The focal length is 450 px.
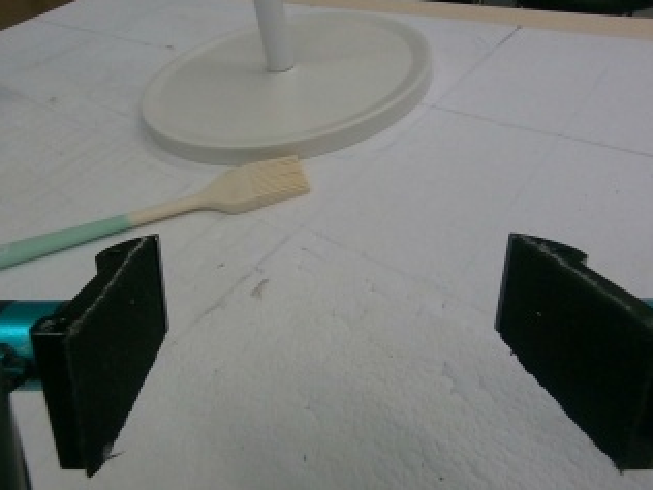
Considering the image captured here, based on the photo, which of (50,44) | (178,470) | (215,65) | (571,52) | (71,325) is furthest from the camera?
(50,44)

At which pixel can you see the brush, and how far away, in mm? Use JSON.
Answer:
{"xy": [127, 222], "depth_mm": 226}

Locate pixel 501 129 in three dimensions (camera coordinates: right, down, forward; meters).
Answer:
(0.095, -0.063, 0.255)

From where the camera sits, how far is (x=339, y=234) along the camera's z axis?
0.208 m

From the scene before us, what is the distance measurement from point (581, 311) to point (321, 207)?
153 millimetres

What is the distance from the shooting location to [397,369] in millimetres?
157

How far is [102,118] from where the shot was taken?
1.068 ft

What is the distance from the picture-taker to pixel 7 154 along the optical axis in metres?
0.306

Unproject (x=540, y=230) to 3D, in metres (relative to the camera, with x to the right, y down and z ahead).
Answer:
(0.089, -0.006, 0.198)

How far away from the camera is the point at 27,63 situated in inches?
17.49

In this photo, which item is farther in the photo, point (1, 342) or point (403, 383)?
point (403, 383)

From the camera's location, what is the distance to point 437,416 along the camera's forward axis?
0.144 metres

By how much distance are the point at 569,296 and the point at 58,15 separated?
0.698 m

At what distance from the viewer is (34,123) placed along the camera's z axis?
336 mm

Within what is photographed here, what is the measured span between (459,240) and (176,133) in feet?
0.589

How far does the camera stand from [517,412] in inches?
5.63

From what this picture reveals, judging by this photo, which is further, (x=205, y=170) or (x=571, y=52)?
(x=571, y=52)

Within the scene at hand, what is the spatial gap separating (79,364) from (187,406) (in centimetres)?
10.1
